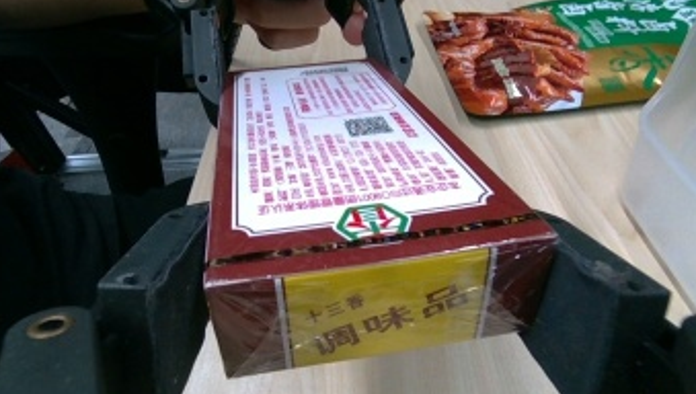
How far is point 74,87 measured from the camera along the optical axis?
1.316 ft

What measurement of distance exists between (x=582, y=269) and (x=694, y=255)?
0.154 meters

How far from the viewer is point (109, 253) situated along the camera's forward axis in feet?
1.003

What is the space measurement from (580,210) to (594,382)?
190 mm

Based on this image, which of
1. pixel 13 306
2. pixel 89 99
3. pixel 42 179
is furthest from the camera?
pixel 89 99

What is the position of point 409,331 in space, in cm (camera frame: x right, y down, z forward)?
(1.2, 2.7, 9.1)

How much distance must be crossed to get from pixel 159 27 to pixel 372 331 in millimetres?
343

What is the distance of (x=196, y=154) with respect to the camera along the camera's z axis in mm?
1347

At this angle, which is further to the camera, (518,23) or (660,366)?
(518,23)

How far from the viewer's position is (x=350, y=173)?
0.103m

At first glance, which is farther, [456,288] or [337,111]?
[337,111]

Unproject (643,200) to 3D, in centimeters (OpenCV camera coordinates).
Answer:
(13.6, 0.1, 21.6)

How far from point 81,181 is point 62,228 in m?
1.205

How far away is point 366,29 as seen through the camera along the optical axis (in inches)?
6.95

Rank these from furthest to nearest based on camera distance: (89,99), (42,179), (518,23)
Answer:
(89,99), (518,23), (42,179)

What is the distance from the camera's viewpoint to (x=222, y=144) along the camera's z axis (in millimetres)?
115

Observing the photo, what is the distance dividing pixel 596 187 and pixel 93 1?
360 millimetres

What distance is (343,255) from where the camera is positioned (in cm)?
8.2

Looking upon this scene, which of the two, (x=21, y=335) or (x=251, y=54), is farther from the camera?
(x=251, y=54)

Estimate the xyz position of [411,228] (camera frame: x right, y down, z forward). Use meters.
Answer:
(0.012, 0.006, 0.089)

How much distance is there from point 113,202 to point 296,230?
32.5 cm

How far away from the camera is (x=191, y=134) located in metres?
1.412

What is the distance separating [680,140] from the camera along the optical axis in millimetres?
230
